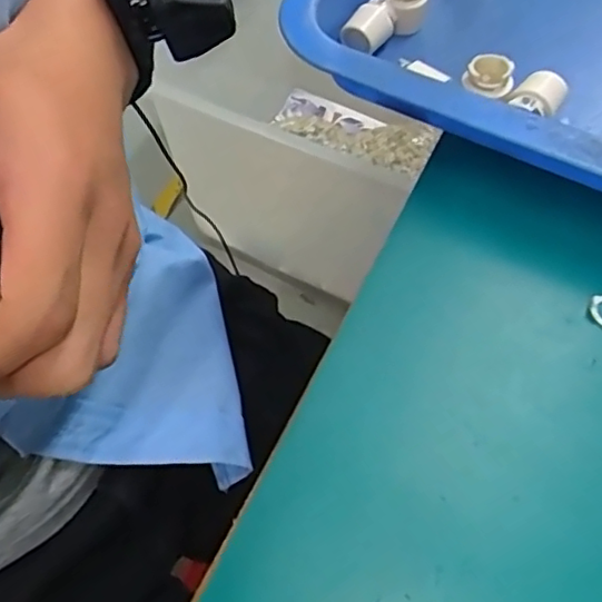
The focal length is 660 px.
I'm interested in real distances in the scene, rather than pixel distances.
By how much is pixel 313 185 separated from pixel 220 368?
64.3 cm

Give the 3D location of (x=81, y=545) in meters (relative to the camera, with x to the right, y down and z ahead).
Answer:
(-0.118, 0.129, 0.354)

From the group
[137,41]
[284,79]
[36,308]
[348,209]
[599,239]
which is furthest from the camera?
[284,79]

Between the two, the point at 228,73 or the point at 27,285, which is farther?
the point at 228,73

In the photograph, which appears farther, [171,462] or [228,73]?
[228,73]

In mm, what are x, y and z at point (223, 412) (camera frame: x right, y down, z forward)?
(-49, 65, 399)

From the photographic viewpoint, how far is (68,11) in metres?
0.23

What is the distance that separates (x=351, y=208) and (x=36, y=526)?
27.79 inches

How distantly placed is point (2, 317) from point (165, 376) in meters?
0.23

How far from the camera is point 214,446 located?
0.39 metres

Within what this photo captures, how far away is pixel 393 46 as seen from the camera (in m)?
0.34

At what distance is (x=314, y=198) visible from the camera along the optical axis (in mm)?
1016

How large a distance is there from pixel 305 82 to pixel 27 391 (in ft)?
3.88

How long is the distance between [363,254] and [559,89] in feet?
2.22

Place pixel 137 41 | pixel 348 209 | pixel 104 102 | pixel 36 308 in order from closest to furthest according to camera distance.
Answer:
pixel 36 308 → pixel 104 102 → pixel 137 41 → pixel 348 209

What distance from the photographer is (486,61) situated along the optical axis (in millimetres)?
296

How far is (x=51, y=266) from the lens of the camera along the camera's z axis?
6.63 inches

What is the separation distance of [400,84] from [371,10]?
80mm

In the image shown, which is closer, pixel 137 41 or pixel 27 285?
pixel 27 285

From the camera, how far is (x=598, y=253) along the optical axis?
0.30 meters

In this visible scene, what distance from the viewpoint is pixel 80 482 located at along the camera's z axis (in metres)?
0.36

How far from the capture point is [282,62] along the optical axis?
128.1 centimetres

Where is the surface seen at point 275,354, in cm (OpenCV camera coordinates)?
(-1.9, 3.4, 44.8)
